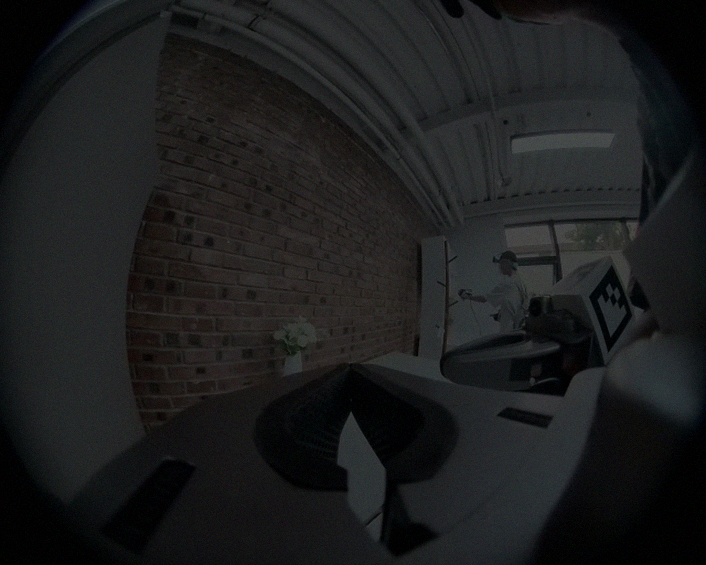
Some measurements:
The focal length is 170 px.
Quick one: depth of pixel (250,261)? around 0.58 m
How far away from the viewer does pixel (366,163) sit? around 1.15 m
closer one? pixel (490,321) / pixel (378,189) pixel (378,189)
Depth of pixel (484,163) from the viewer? around 1.46 m
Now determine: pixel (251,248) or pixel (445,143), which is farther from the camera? pixel (445,143)
